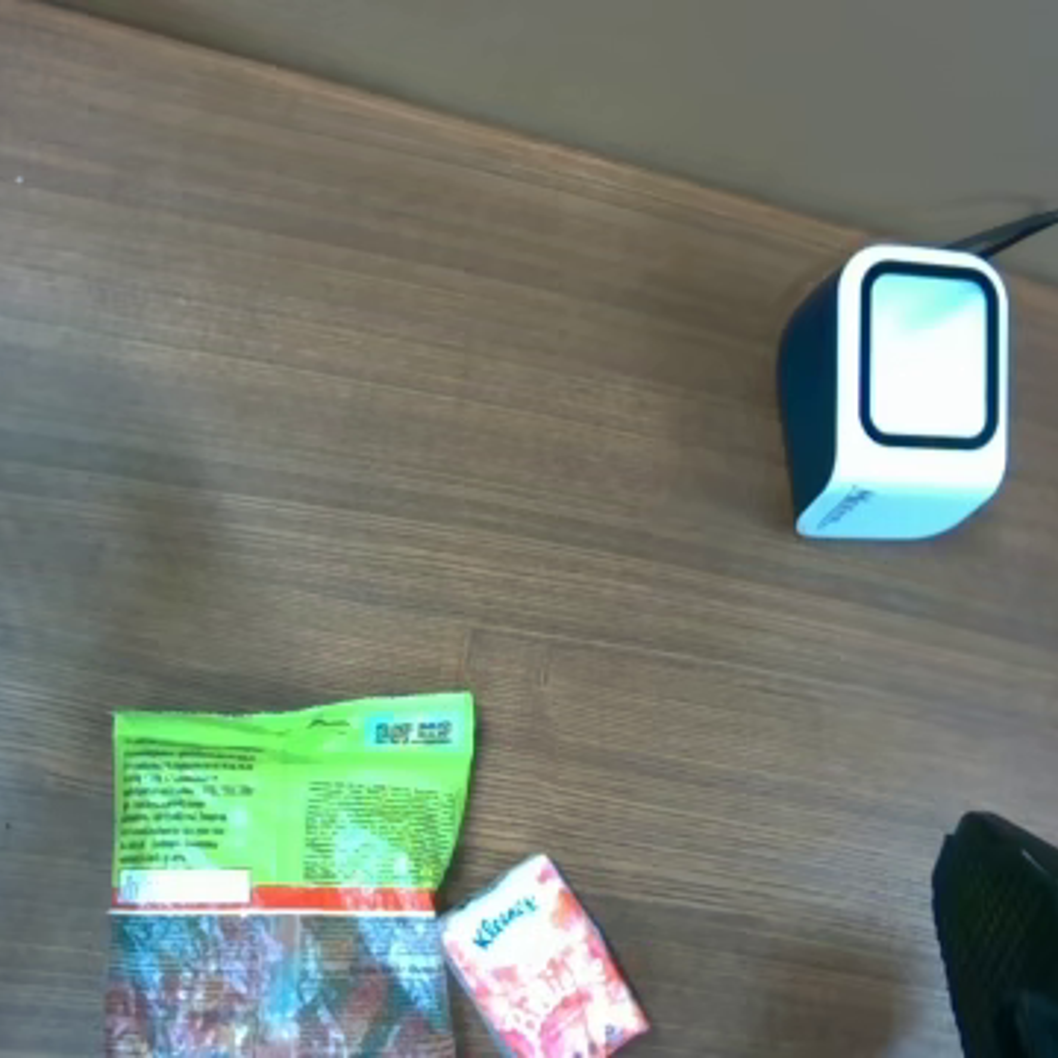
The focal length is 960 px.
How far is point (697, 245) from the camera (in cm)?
52.5
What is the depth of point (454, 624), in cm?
42.7
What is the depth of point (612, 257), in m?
0.512
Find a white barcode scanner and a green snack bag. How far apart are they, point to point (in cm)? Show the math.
White barcode scanner: pixel (891, 351), depth: about 42.8 cm
Green snack bag: pixel (292, 809), depth: about 36.2 cm
Gap across the image: about 31.8 cm
Depth gap = 42.8 - 36.2 = 6.6 cm
Distance = sqrt(gap across the image^2 + depth gap^2) = sqrt(31.8^2 + 6.6^2) = 32.5 cm
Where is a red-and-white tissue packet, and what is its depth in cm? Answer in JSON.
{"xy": [527, 950], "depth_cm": 35.4}
